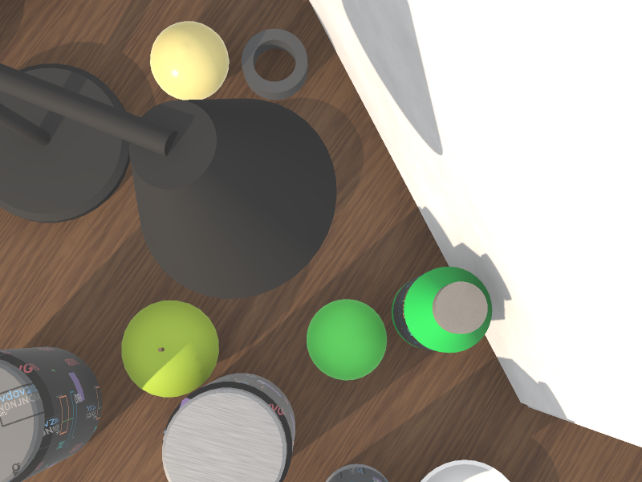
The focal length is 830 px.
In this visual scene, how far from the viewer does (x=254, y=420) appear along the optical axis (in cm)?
48.0

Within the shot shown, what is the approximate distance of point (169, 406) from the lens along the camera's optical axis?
0.604 metres

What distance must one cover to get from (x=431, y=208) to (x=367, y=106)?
9.9cm

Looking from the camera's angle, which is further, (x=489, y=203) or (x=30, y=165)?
(x=30, y=165)

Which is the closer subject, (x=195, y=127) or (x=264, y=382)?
(x=195, y=127)

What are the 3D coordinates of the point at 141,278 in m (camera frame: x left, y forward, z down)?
(0.133, 0.613, 0.028)

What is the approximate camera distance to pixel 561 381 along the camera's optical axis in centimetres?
46.7

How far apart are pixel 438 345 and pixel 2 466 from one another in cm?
26.2

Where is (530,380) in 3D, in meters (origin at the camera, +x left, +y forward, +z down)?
(-0.137, 0.542, 0.091)

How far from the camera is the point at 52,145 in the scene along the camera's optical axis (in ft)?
1.984

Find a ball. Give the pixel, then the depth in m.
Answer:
[189,60], 0.574 m

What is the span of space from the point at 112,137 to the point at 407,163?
21.6cm

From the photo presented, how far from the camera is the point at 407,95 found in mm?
489

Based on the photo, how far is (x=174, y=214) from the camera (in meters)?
0.369

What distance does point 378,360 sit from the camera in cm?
56.9

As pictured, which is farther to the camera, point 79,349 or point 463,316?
point 79,349

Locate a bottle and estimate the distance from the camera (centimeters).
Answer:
[442,310], 47.4 centimeters

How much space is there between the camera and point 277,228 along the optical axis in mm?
398

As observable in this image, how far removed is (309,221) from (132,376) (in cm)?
21.5
